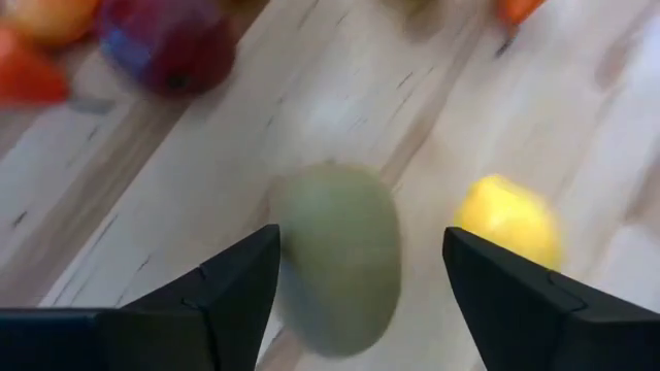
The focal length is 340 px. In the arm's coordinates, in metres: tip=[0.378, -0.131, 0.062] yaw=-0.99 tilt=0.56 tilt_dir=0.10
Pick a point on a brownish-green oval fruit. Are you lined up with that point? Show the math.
Brownish-green oval fruit: at (333, 202)
Spot straight below the gripper: (327, 243)
Offset right in the image ~ 0.003 m
Offset up in the image ~ 0.019 m
Image right, in the arm's axes = (cos(yaw), sin(yaw)) = (cos(-0.99), sin(-0.99)) = (0.549, -0.836)
Image up, in the arm's axes = (-sin(yaw), cos(yaw)) = (0.836, 0.549)
Move = offset right * image right + offset up * image up = 0.003 * (0.549, -0.836) + 0.019 * (0.836, 0.549) = (0.018, 0.008) m
Goal = tip + move = (0.378, -0.131) + (0.018, 0.008) = (0.396, -0.123) m
Distance to move = sqrt(0.018**2 + 0.008**2) = 0.01970 m
Lined up (within 0.02 m)? 0.01970 < 0.02, so yes
